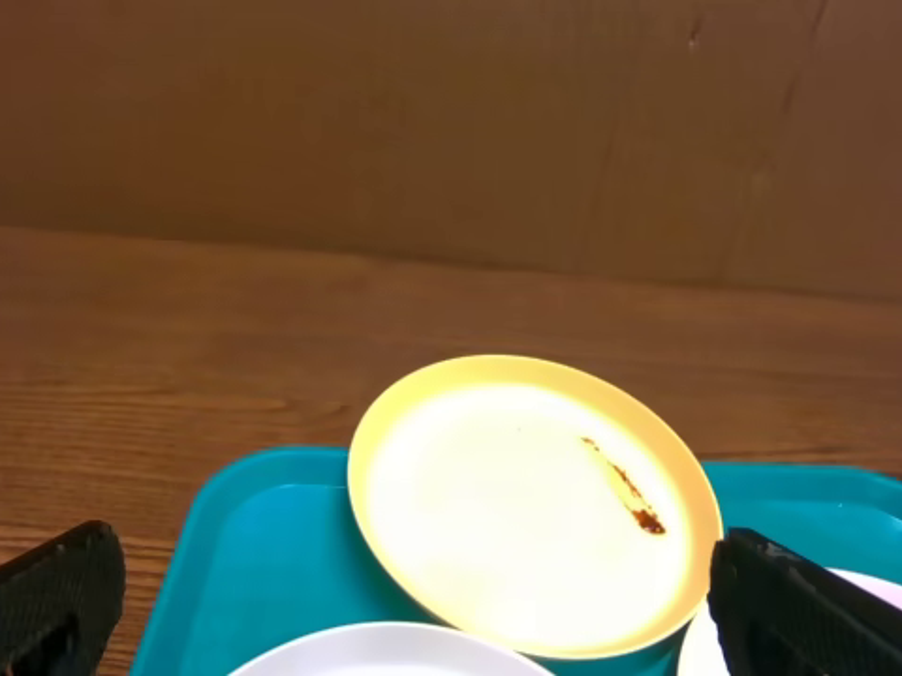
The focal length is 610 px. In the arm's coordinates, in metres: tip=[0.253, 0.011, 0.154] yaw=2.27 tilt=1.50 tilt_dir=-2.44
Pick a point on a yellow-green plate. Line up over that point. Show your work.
Yellow-green plate: at (519, 498)
Where the gripper would land: below the picture
Offset right in the picture ≈ 0.068 m
Offset up in the picture ≈ 0.174 m
Picture right, in the arm's axes = (cos(yaw), sin(yaw)) = (cos(2.27), sin(2.27)) = (-0.644, 0.765)
Picture up, in the arm's axes = (-sin(yaw), cos(yaw)) = (-0.765, -0.644)
Move = offset right × picture right + offset up × picture up = 0.068 × (-0.644, 0.765) + 0.174 × (-0.765, -0.644) = (-0.177, -0.060) m
Target = tip + move = (0.253, 0.011) + (-0.177, -0.060) = (0.076, -0.049) m
Distance to move = √((-0.177)² + (-0.060)²) = 0.187 m
Lined up already (within 0.02 m)? 0.187 ≥ 0.02, so no
